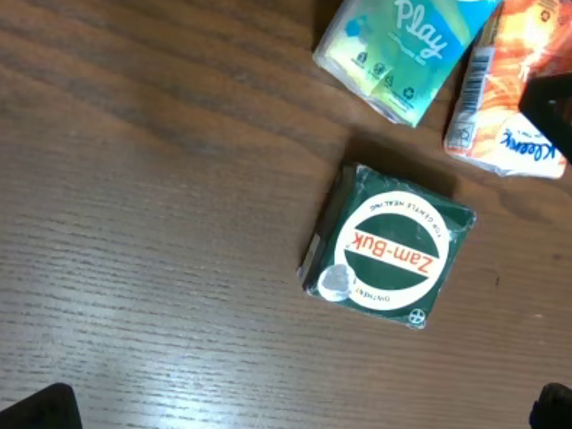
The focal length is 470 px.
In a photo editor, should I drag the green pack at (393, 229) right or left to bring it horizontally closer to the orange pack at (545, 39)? right
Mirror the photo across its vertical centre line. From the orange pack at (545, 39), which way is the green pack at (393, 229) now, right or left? right
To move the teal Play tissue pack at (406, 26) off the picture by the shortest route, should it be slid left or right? right
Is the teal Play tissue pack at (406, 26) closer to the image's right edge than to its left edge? yes
